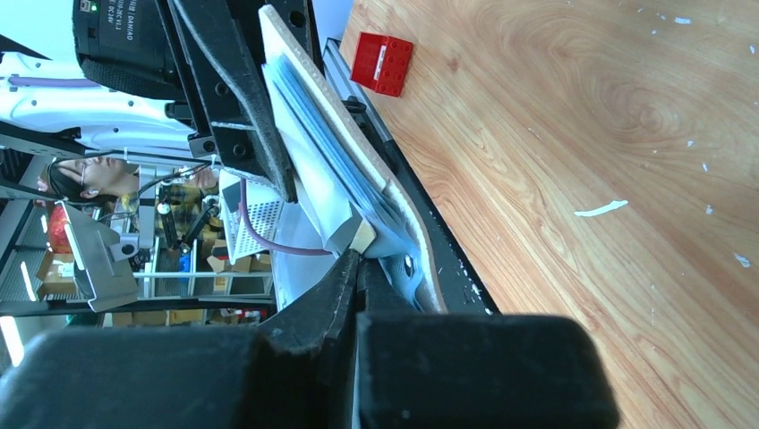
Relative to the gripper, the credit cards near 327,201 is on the left.
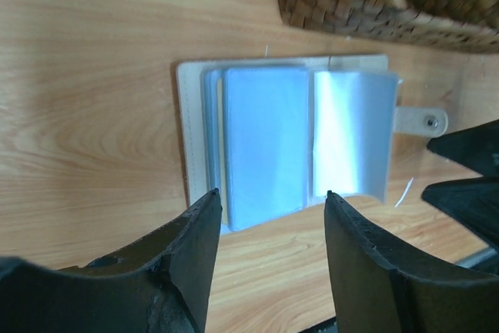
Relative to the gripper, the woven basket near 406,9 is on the right.
